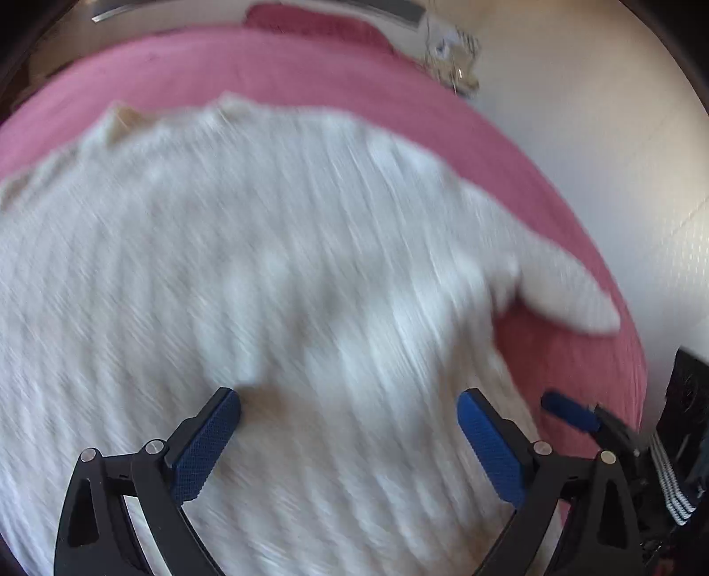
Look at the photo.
Between the surface at (293, 541) and the surface at (331, 184), which is nearer the lens? The surface at (293, 541).
Check if the surface at (310, 209) is closer to camera than the surface at (188, 475). No.
How far off is the surface at (547, 375) from whoever took this picture in inches? No need to be exact. 8 in.
Is distance camera to the surface at (213, 488) smaller than 1.8 in? No.
Give me the direct distance from the surface at (188, 475) to the surface at (310, 209). (in inches) No need to be exact. 7 in.
